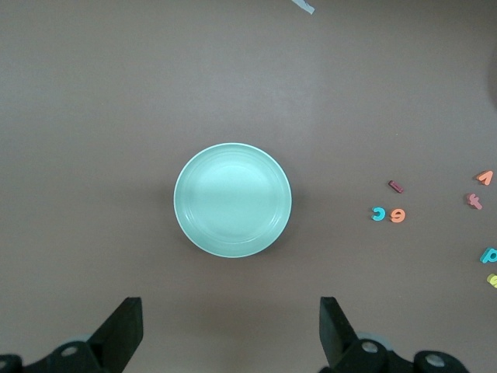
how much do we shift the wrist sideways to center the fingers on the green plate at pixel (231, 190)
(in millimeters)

Left by 24 mm

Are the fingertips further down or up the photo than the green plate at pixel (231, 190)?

Down

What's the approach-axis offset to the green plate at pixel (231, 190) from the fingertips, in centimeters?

36.5 cm

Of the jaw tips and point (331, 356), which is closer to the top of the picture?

The jaw tips

